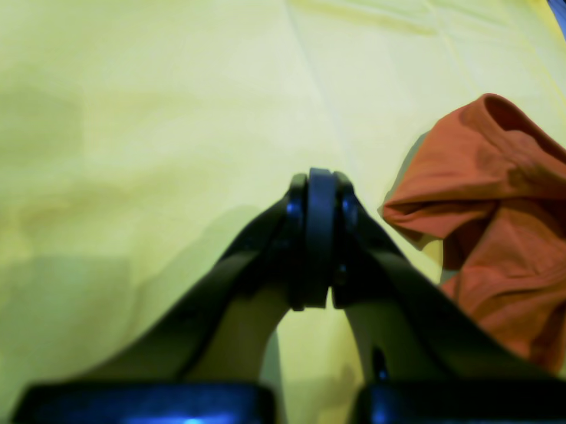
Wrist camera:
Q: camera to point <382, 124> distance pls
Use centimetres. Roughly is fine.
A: 23 centimetres
